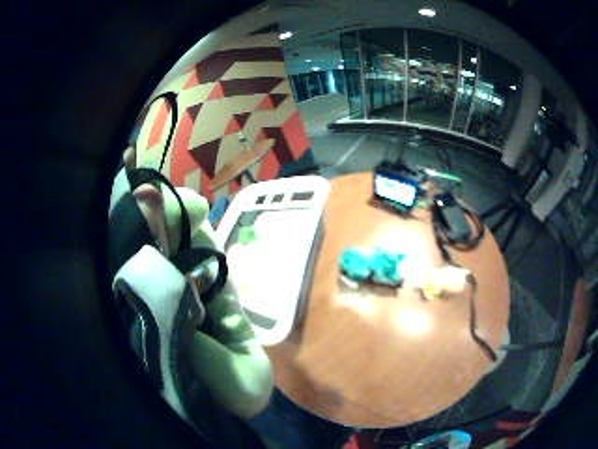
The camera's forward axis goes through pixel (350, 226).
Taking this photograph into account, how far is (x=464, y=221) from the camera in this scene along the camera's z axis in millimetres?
325

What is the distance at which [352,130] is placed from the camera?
265.1cm

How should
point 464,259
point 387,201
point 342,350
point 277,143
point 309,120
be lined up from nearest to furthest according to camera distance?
point 342,350 < point 464,259 < point 387,201 < point 277,143 < point 309,120

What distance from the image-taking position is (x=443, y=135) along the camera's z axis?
1911 millimetres

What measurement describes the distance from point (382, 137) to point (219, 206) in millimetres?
2458

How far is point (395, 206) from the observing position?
0.401 m

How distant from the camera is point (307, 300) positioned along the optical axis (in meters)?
0.315

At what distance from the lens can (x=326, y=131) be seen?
2.870 meters

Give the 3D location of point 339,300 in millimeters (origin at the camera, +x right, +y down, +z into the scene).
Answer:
(-25, 161, 309)

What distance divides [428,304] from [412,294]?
4.5cm

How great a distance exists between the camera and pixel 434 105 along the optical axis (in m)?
2.965

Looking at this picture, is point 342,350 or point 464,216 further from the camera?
point 464,216

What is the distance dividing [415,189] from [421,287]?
223 millimetres

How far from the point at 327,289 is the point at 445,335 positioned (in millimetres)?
285

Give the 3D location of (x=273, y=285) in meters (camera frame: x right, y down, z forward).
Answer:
(-0.171, 0.131, 0.298)

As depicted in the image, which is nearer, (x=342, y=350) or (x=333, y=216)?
(x=342, y=350)

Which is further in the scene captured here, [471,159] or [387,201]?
[471,159]

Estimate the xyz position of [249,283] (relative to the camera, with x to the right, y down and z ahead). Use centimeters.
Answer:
(-24.4, 13.8, 30.0)

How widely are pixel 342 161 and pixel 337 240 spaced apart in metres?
1.835

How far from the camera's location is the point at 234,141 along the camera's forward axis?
3.386 ft

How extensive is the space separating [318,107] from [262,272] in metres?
4.361

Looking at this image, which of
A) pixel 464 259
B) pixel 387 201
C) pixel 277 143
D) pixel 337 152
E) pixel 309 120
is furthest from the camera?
pixel 309 120

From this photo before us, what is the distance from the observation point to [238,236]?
1.186 ft
